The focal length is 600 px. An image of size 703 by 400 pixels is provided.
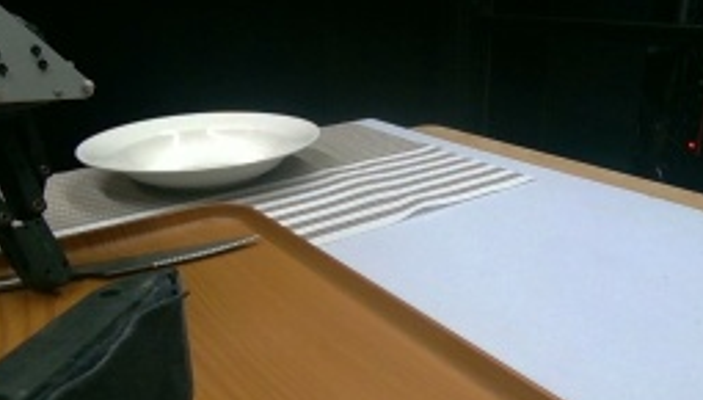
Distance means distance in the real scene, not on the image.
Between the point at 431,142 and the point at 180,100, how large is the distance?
36.8 cm

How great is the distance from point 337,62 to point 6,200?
0.735m

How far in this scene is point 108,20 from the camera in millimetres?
788

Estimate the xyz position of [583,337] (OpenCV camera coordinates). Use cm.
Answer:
(12.0, 7.1, 29.6)

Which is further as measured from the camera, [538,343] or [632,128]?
[632,128]

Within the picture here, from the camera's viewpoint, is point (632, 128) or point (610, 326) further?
point (632, 128)

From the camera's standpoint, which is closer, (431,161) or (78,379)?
(78,379)

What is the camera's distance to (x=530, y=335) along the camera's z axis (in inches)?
11.79

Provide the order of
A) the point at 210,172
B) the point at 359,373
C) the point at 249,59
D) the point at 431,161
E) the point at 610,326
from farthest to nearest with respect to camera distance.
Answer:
the point at 249,59
the point at 431,161
the point at 210,172
the point at 610,326
the point at 359,373

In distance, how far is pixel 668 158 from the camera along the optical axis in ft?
5.393

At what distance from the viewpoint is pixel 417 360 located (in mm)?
278

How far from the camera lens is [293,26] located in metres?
0.962

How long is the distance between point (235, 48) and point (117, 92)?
0.182 metres

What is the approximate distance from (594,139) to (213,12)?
111.4 centimetres

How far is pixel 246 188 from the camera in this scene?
0.538m

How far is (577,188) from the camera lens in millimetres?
525

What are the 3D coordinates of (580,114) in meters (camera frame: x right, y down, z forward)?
(0.617, -0.231, 1.581)

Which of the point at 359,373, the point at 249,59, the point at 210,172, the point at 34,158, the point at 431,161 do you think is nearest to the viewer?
the point at 359,373

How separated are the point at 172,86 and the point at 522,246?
0.594m

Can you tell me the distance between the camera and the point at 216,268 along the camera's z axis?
38.2 cm

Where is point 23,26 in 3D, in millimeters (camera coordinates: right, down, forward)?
(-157, -83, 315)

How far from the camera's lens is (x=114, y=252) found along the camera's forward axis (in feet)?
1.359

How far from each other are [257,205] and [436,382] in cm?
27.2
